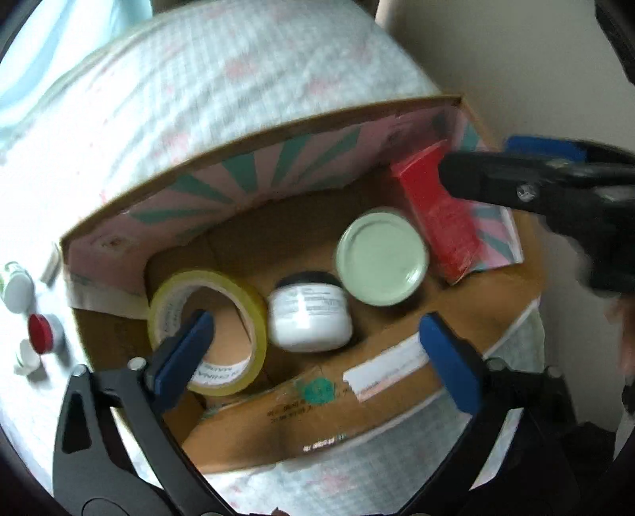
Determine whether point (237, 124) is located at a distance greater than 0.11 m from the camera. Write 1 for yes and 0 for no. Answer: 1
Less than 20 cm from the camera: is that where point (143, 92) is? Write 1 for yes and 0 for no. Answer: 0
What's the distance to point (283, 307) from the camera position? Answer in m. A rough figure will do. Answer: It's 0.17 m away.
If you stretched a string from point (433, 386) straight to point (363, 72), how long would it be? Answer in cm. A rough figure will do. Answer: I'd say 38 cm.
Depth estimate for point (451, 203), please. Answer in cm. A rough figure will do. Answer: Roughly 18 cm.
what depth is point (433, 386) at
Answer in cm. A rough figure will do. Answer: Point (433, 386) sits about 12 cm away.
